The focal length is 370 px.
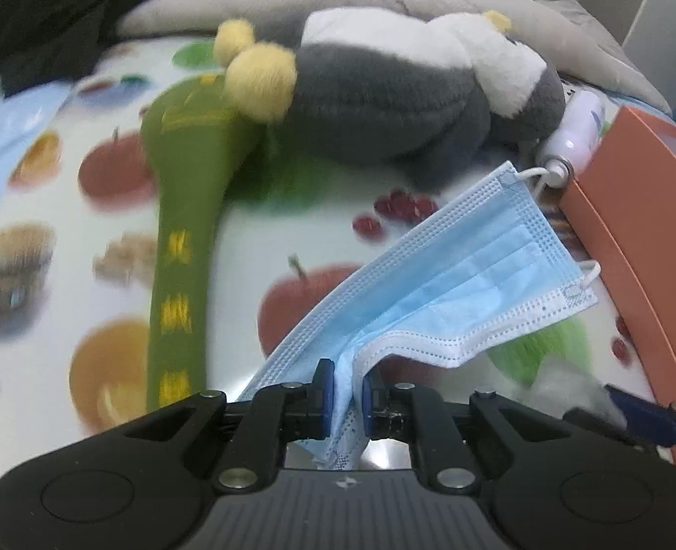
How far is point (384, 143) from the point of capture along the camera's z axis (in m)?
0.229

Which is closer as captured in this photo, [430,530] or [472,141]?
[430,530]

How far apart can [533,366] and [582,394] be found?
5.5 cm

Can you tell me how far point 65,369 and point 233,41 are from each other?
0.260 metres

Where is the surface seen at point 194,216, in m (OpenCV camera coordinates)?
(-0.081, -0.033, 0.196)

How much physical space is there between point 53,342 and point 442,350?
22.0 centimetres

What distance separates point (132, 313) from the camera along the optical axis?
0.193m

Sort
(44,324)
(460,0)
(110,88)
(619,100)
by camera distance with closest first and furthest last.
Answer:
1. (44,324)
2. (110,88)
3. (460,0)
4. (619,100)

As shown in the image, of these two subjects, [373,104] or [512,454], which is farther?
[373,104]

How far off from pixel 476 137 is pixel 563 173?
91 millimetres

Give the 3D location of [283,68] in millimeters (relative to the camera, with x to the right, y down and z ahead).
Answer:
(-32, -118, 187)

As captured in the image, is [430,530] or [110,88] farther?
[110,88]

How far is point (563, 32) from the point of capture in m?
0.451

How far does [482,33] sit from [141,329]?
0.340 metres

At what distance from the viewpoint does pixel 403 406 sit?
0.101 meters

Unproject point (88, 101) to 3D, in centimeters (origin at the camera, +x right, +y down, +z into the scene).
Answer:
(-28.4, -19.7, 31.3)

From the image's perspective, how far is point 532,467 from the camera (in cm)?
5.7

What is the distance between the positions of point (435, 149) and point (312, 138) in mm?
95

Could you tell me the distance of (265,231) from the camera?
0.239 meters

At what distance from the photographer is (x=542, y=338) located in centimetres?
21.4

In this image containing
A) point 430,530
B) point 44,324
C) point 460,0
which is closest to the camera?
point 430,530

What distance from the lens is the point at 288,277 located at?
22.1cm

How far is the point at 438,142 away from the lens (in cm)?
25.4
